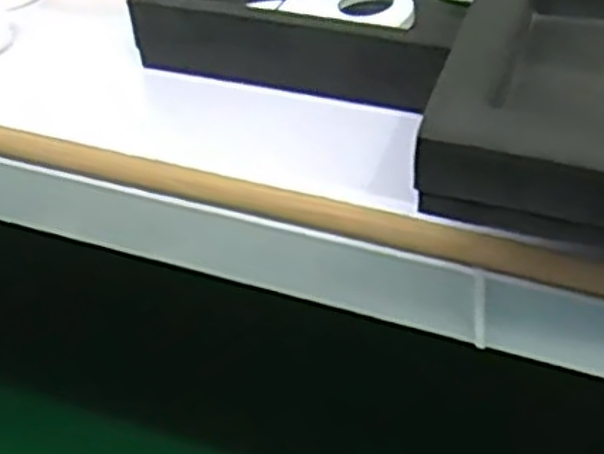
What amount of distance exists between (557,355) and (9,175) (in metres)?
0.259

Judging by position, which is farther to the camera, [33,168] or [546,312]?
[33,168]

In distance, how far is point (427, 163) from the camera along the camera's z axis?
260 mm

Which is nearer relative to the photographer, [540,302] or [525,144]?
[525,144]

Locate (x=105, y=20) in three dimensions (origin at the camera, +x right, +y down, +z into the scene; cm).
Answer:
(-10.9, -11.4, 47.3)

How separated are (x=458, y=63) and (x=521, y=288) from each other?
0.093 meters

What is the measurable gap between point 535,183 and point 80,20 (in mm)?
309

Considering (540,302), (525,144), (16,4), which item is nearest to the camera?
(525,144)

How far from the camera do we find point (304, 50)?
379 mm

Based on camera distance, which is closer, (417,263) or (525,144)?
(525,144)

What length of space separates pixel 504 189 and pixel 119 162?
0.179 metres

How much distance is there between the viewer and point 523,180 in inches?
9.92

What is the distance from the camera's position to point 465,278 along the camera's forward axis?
0.326 metres

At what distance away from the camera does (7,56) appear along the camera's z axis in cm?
44.0

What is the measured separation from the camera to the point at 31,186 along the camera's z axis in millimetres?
400

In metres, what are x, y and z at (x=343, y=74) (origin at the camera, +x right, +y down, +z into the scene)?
(0.019, -0.069, 0.386)

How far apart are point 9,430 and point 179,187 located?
60.6 centimetres

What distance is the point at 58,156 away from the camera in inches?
14.88

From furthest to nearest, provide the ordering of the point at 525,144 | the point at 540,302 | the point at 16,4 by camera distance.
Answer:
the point at 16,4, the point at 540,302, the point at 525,144

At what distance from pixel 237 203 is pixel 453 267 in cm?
9.2

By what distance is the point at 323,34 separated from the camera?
0.373 metres

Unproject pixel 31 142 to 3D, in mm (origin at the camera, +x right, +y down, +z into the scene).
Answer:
(-119, -37, 379)

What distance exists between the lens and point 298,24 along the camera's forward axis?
14.67 inches
